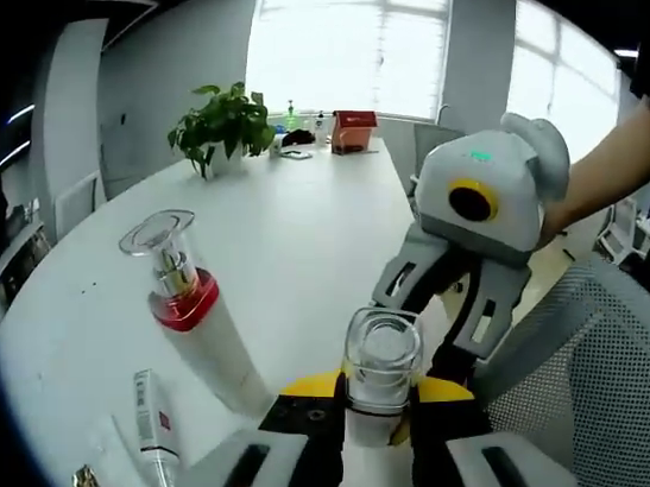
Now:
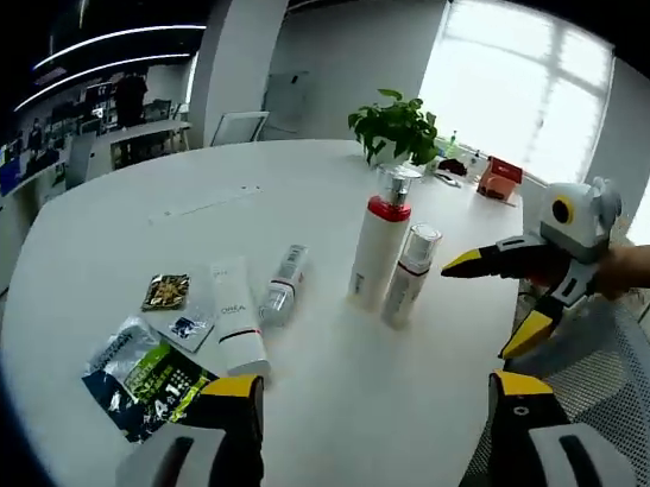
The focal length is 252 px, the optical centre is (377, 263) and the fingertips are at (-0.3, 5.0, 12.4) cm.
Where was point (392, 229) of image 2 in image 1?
[198, 336]
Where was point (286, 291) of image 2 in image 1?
[160, 459]
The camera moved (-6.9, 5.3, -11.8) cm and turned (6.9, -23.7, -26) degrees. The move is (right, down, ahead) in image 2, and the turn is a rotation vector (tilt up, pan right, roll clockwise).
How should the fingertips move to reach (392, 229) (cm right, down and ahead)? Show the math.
Same point in image 1: (198, 336)
Lens distortion: too large to triangulate
Depth by eye: about 25.0 cm
Right of the camera = (x - centre x) * depth / focal length = (392 - 377) * 25.0 / 252 = 1.5 cm
Down from the camera = (y - centre y) * depth / focal length = (229 - 263) * 25.0 / 252 = -3.4 cm
Offset = (right, down, depth) - fingertips = (1.5, -3.4, 25.0) - (-0.3, 5.0, 12.4) = (1.8, -8.4, 12.6) cm
Between the fingers? no
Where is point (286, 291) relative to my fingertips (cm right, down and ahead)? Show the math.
Same point in image 1: (160, 459)
Lens distortion: too large to triangulate
Depth by eye: about 26.1 cm
Right of the camera: about -9.9 cm
Down from the camera: about 3.1 cm
Offset = (right, down, depth) - fingertips = (-9.9, 3.1, 26.1) - (-0.3, 5.0, 12.4) = (-9.6, -1.9, 13.7) cm
Between the fingers? no
